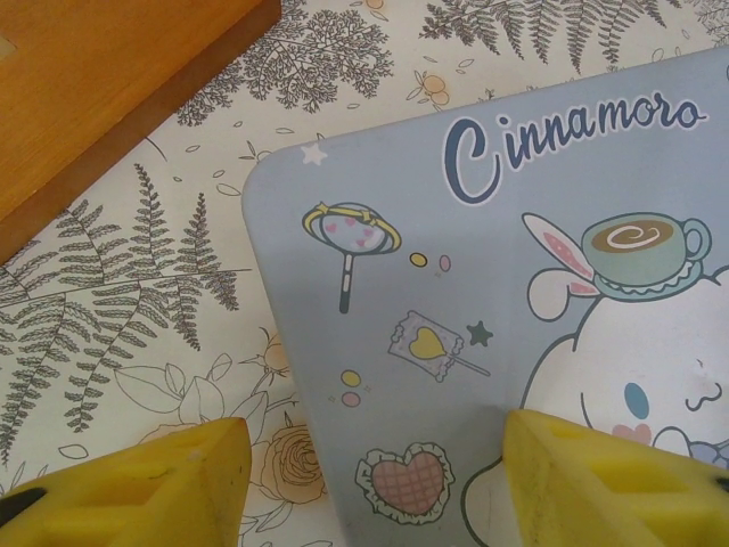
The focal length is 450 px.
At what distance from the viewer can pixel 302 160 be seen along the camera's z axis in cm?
10.8

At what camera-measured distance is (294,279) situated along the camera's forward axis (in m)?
0.103

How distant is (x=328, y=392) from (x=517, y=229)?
0.193ft

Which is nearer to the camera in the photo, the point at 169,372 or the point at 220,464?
the point at 220,464

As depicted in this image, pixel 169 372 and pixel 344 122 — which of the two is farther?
pixel 344 122

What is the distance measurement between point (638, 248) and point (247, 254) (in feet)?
0.429

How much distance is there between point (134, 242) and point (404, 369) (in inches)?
4.85

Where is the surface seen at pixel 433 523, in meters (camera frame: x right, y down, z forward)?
(0.014, 0.054, 0.096)

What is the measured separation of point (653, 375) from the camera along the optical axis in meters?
0.103

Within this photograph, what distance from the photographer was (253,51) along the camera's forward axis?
19.8 centimetres

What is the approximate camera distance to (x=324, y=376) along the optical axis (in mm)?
100

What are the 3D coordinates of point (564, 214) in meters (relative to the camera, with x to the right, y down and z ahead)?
(0.048, -0.015, 0.109)

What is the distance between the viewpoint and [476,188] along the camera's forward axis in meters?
0.108

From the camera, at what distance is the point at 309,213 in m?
0.107

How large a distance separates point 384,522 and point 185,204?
137 mm

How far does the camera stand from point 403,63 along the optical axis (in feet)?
0.684

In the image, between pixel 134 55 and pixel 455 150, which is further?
pixel 134 55

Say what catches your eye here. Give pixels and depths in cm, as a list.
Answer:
- desk (148, 285): 16.4 cm
- tin (456, 251): 10.5 cm
